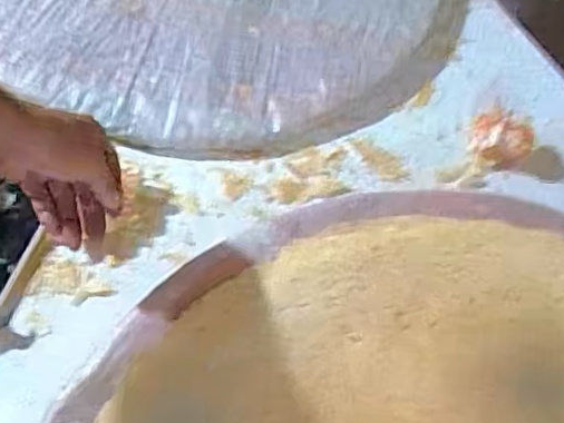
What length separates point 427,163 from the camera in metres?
0.684

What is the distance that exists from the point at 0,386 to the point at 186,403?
0.168 meters

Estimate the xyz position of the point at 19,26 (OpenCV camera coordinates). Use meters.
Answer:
(-0.274, -0.193, 0.677)

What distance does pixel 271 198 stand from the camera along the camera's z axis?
0.651 meters

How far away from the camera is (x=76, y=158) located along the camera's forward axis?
0.459 meters

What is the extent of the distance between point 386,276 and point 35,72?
0.396 meters

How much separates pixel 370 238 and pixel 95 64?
0.325 metres

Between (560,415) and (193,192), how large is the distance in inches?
14.20

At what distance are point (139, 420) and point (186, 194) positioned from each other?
220mm

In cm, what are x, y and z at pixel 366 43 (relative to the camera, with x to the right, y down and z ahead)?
(8.4, -17.3, 69.9)

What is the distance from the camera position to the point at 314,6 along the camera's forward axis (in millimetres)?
704

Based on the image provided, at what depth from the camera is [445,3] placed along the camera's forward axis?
2.420ft

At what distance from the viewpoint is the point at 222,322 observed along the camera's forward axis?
1.788ft

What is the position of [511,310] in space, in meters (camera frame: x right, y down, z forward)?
(0.181, 0.078, 0.559)

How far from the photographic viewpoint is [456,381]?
545 millimetres

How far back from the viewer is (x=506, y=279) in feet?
1.857

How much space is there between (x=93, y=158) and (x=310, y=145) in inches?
10.06

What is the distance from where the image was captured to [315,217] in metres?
0.624
